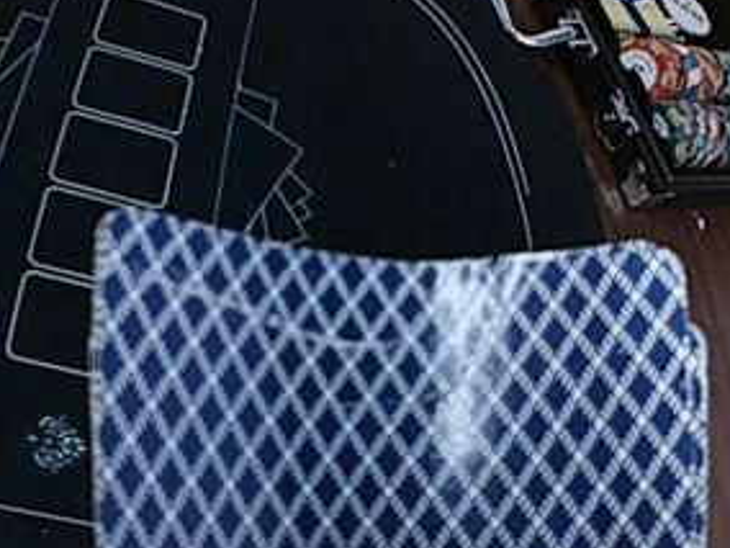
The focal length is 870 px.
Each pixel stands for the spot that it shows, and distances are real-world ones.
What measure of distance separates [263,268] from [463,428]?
0.072 ft

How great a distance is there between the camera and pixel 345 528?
2.75 inches

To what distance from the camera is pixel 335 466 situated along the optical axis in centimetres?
7.1

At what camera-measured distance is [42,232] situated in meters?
0.297

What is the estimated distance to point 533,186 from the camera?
0.419 metres

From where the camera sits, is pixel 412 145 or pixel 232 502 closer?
pixel 232 502

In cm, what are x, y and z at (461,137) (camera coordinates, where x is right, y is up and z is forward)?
(4.5, 6.5, 41.2)

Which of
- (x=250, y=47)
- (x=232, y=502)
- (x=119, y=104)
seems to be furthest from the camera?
(x=250, y=47)

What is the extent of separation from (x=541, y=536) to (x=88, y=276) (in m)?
0.254

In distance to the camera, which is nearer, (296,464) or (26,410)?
(296,464)

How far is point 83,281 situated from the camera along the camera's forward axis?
0.295 metres

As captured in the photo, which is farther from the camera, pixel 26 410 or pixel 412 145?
pixel 412 145

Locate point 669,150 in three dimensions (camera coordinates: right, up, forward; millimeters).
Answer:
(159, 67, 439)

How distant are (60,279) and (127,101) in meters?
0.084

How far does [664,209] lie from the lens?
0.469m

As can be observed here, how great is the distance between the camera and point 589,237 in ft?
1.387

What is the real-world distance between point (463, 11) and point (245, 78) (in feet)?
0.484

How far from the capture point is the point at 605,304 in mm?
76

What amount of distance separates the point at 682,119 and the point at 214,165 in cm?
25.5

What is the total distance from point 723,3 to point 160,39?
1.399ft

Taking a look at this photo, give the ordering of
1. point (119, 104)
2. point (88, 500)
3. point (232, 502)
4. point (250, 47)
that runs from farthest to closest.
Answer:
point (250, 47)
point (119, 104)
point (88, 500)
point (232, 502)

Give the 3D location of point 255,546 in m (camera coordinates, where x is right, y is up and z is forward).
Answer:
(-0.009, -0.022, 0.067)

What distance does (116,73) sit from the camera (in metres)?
0.341
